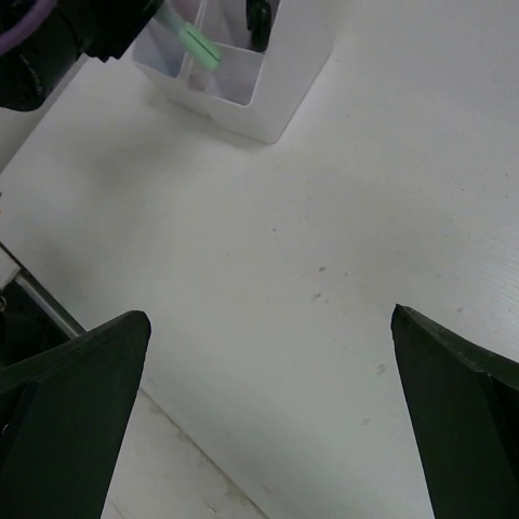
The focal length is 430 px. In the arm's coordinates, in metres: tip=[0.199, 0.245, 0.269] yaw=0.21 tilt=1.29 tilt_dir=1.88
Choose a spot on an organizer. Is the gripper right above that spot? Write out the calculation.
Organizer: pixel (264, 107)
Where the gripper would land: (379, 391)
Gap right in the picture ≈ -0.079 m
Gap up in the picture ≈ 0.276 m
Picture right, in the arm's axes = (cos(yaw), sin(yaw)) = (cos(0.21), sin(0.21)) = (0.978, 0.208)
Picture up, in the arm's axes = (-sin(yaw), cos(yaw)) = (-0.208, 0.978)
Move = gap right · picture right + gap up · picture up = -0.079 · (0.978, 0.208) + 0.276 · (-0.208, 0.978) = (-0.135, 0.253) m
Goal = tip + move = (0.199, 0.245) + (-0.135, 0.253) = (0.064, 0.498) m
Distance to move = √((-0.135)² + 0.253²) = 0.287 m
Lined up (within 0.02 m)? 0.287 ≥ 0.02, so no
